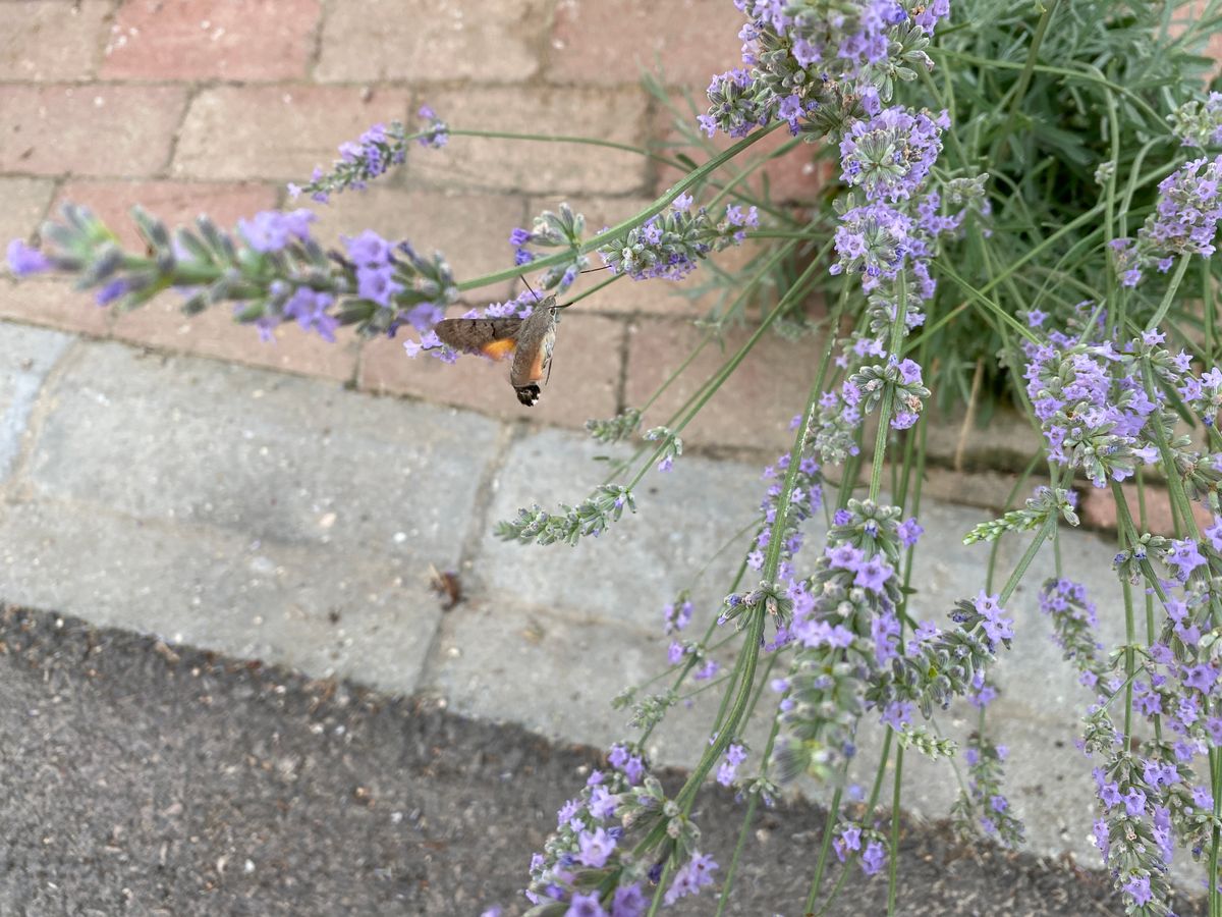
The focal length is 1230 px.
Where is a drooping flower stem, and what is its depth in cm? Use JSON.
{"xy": [759, 606], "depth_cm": 41.0}
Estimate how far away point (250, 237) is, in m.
0.301
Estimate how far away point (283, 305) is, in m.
0.305
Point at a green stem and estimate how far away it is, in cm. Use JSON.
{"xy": [629, 221], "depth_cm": 38.1}
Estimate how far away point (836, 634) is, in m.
0.340
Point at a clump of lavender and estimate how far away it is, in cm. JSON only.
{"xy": [676, 239], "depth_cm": 43.7}
